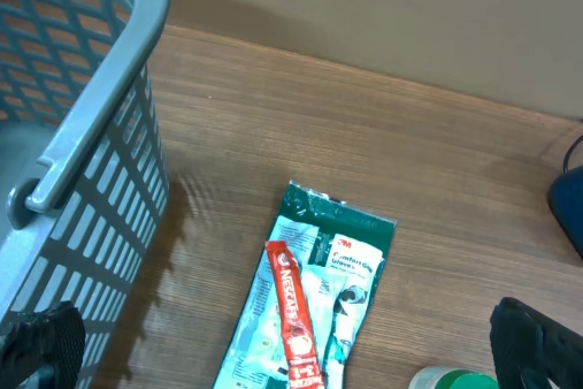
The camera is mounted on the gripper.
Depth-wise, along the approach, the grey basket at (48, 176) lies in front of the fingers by 73 mm.
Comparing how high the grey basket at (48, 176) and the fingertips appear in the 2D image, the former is higher.
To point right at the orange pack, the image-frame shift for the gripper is down.
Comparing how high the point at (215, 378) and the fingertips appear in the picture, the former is lower.
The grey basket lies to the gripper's left.
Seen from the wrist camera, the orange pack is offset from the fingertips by 7 mm to the right.
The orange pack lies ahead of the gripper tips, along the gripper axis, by 166 mm.
